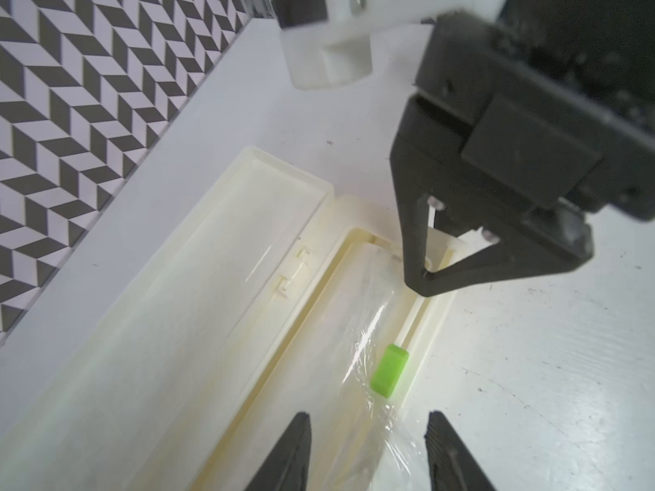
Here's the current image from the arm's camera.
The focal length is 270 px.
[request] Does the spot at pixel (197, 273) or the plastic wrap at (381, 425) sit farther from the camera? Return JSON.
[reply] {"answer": "spot at pixel (197, 273)"}
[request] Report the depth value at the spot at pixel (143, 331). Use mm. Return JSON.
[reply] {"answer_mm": 254}
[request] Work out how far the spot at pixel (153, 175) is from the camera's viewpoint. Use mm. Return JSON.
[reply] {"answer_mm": 352}
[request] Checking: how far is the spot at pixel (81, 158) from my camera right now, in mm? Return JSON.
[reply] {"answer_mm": 342}
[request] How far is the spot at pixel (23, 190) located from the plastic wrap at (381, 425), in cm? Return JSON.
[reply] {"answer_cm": 41.3}
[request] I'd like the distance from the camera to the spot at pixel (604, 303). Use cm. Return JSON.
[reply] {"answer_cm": 18.6}
